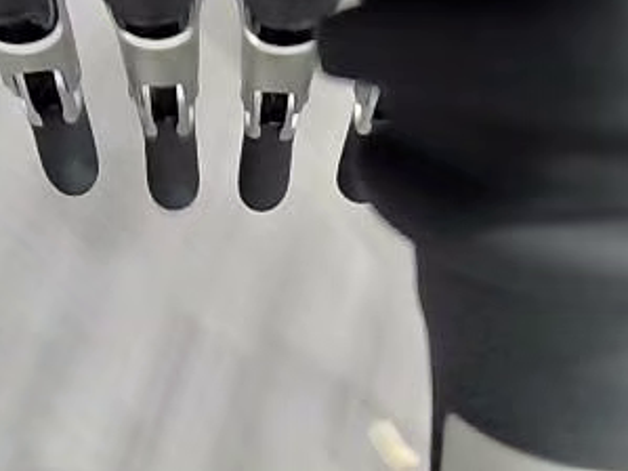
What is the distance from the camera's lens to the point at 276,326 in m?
0.803

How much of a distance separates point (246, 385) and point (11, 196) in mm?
332

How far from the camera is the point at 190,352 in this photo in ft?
2.338

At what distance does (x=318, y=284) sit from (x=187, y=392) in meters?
0.241

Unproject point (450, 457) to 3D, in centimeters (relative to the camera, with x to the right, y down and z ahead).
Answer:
(3.3, 5.4, 15.8)

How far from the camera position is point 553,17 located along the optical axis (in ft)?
0.296

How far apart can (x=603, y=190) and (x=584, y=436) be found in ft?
0.191

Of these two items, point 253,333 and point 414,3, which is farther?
point 253,333

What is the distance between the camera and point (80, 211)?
65.6 cm

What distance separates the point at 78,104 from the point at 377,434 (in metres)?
0.777

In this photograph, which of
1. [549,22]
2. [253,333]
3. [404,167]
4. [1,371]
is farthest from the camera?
[253,333]

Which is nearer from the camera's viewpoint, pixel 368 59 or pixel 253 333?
pixel 368 59

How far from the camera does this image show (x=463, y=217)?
11.4 centimetres

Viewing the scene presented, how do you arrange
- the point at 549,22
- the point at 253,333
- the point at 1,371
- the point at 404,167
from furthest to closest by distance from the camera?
the point at 253,333 → the point at 1,371 → the point at 404,167 → the point at 549,22

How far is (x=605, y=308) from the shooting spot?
11.4 centimetres

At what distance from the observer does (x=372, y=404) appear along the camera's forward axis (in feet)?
2.900

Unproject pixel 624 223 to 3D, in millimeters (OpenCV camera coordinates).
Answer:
(47, -1, 105)

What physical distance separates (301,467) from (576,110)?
29.75 inches

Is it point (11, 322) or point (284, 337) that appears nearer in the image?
point (11, 322)

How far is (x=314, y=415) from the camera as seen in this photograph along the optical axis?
2.670ft

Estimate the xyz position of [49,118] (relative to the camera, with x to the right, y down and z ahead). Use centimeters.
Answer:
(-7.4, -3.2, 18.5)

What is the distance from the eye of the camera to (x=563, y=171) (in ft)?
0.337

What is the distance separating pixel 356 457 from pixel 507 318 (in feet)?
2.540
